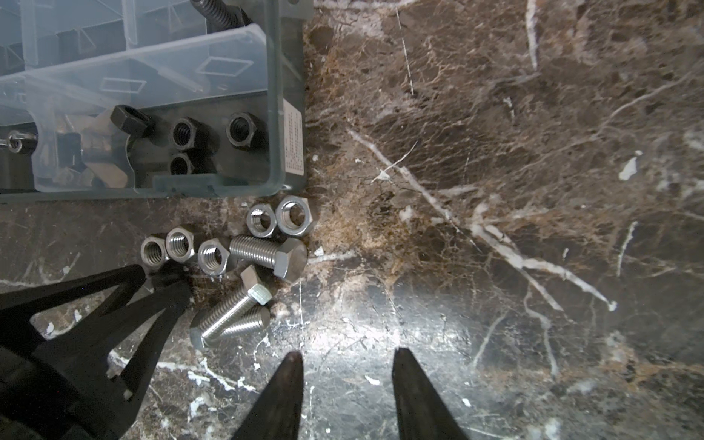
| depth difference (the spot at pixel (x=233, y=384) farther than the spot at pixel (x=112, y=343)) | 2.4 inches |
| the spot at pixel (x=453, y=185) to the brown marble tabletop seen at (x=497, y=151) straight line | 1.1 inches |
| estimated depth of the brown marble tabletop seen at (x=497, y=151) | 5.7 inches |
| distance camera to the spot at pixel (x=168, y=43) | 4.7 inches |
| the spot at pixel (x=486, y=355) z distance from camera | 6.0 inches |
